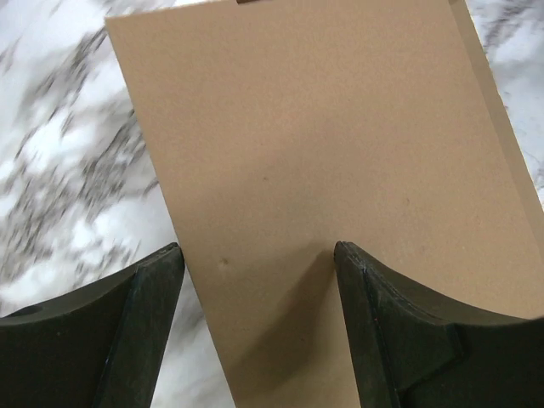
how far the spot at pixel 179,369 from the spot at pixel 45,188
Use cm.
13.0 cm
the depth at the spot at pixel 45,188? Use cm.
18.8 cm
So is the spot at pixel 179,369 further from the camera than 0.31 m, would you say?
No
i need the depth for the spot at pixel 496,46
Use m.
0.274 m
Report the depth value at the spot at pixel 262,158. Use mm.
151 mm
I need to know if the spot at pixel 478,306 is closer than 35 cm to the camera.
Yes
